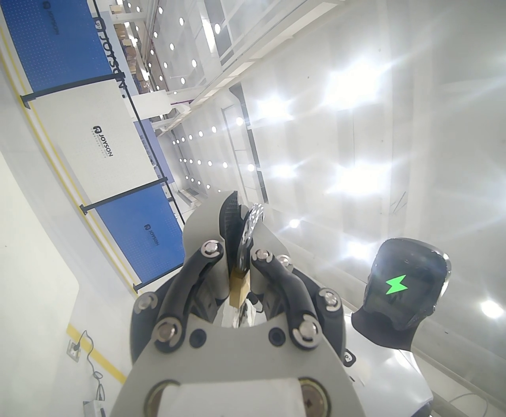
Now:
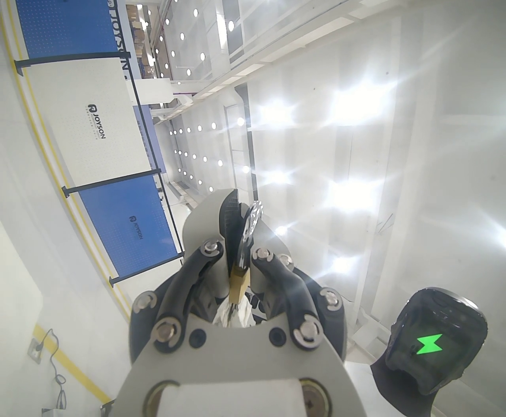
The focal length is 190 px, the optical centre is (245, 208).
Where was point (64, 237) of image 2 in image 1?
[88, 250]
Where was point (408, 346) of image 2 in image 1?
[381, 290]
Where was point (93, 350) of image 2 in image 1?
[125, 350]
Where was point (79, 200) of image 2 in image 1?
[96, 216]
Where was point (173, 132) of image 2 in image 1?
[176, 142]
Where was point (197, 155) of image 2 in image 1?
[202, 161]
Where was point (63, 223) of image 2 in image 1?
[85, 237]
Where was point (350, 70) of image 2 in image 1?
[340, 53]
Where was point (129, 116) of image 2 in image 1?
[132, 132]
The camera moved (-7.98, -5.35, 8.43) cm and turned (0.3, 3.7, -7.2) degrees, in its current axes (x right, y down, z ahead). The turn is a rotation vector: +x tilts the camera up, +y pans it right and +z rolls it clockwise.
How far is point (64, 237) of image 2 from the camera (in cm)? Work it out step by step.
In image 1: (88, 250)
Lens distortion: too large to triangulate
Depth ≈ 197.8 cm
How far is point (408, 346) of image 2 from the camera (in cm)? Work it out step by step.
In image 1: (381, 290)
Lens distortion: too large to triangulate
Depth ≈ 38.3 cm
